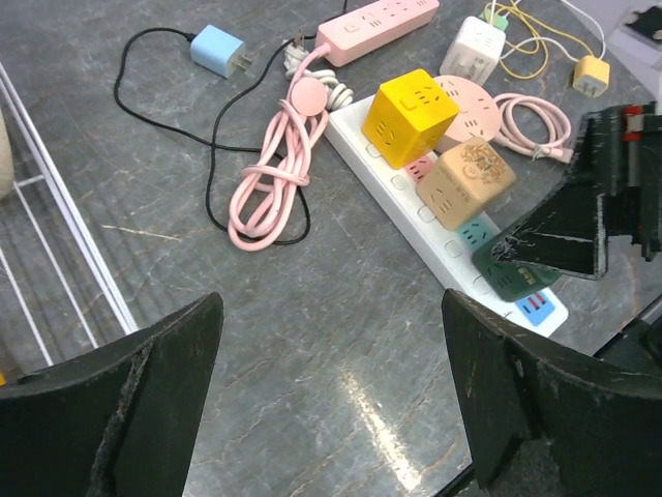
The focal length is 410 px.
Along the direction of approach, how far does the beige cube at (470,175) lie ahead of the tips, in centimetres? Use a full sentence.
To be level with the beige cube at (470,175), the gripper must still advance 18.3 centimetres.
Along the direction of approach, how far does the yellow cube plug at (412,113) lie ahead of the tips, in centimetres? Use a full sentence.
To be level with the yellow cube plug at (412,113), the gripper must still advance 24.1 centimetres.
Along the direction of approach, how far does the white power strip at (442,249) lie ahead of the tips, in centimetres? Use a full sentence.
To be level with the white power strip at (442,249), the gripper must still advance 16.2 centimetres.
Is the yellow cube plug at (412,113) to the gripper's left or to its right? Use a full sentence.
Measured against the claw, the yellow cube plug at (412,113) lies right.
What left-right shift would put the TCP in line with the white power strip at (442,249), in centimetres? Use a full sentence.
In the left-right direction, the white power strip at (442,249) is displaced from the claw by 10.0 centimetres to the right.
Relative to the gripper, is the beige cube at (470,175) on the left? (Y/N)
N
